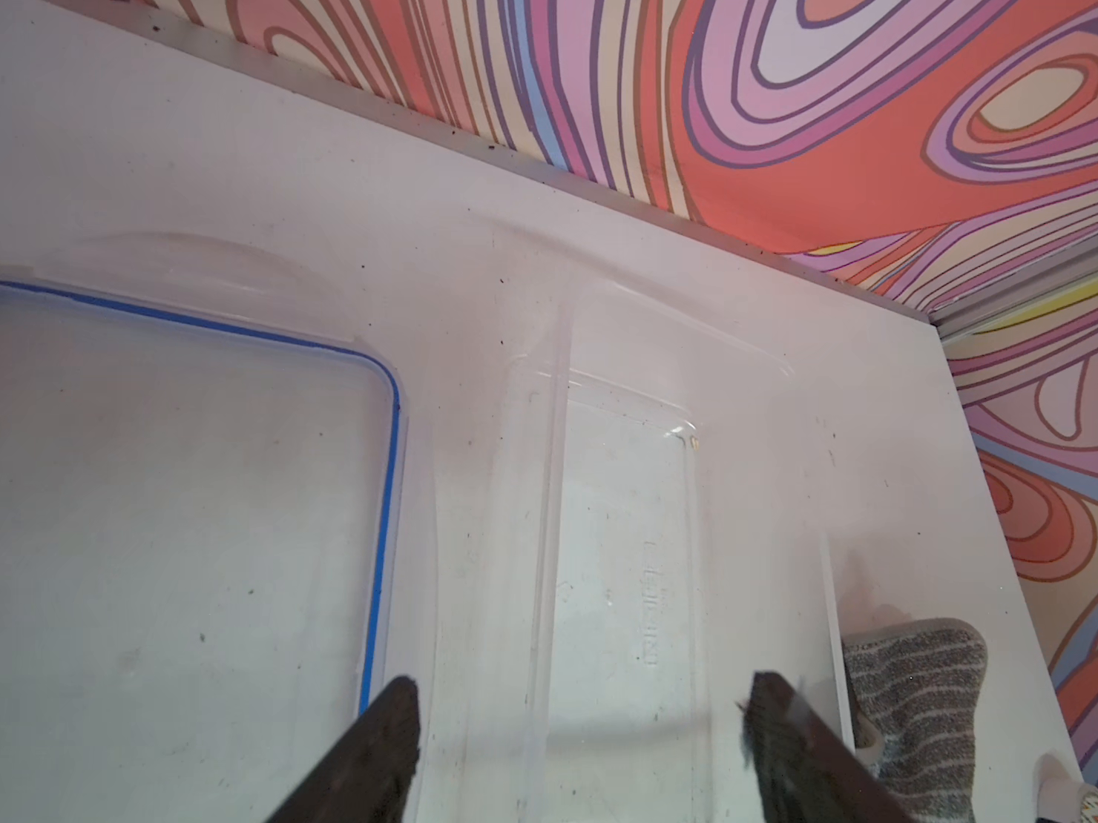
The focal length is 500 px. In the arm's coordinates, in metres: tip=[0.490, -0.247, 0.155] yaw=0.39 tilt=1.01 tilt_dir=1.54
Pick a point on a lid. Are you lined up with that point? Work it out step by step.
Lid: pixel (133, 470)
Spot straight below the gripper: (403, 681)
Error right in the picture ~ -0.103 m
Error up in the picture ~ 0.066 m
Picture right, in the arm's axes = (cos(yaw), sin(yaw)) = (cos(0.39), sin(0.39)) = (0.925, 0.380)
Picture up, in the arm's axes = (-sin(yaw), cos(yaw)) = (-0.380, 0.925)
Move = error right * picture right + error up * picture up = -0.103 * (0.925, 0.380) + 0.066 * (-0.380, 0.925) = (-0.120, 0.022) m
Target = tip + move = (0.490, -0.247) + (-0.120, 0.022) = (0.370, -0.225) m
Distance to move = sqrt((-0.120)**2 + 0.022**2) = 0.122 m
Lined up (within 0.02 m)? 0.122 >= 0.02, so no
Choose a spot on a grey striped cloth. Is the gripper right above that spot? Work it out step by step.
Grey striped cloth: pixel (915, 667)
Spot straight below the gripper: (403, 681)
Error right in the picture ~ 0.313 m
Error up in the picture ~ 0.000 m
Picture right, in the arm's axes = (cos(yaw), sin(yaw)) = (cos(0.39), sin(0.39)) = (0.925, 0.380)
Picture up, in the arm's axes = (-sin(yaw), cos(yaw)) = (-0.380, 0.925)
Move = error right * picture right + error up * picture up = 0.313 * (0.925, 0.380) + 0.000 * (-0.380, 0.925) = (0.290, 0.119) m
Target = tip + move = (0.490, -0.247) + (0.290, 0.119) = (0.780, -0.128) m
Distance to move = sqrt(0.290**2 + 0.119**2) = 0.313 m
Lined up (within 0.02 m)? 0.313 >= 0.02, so no
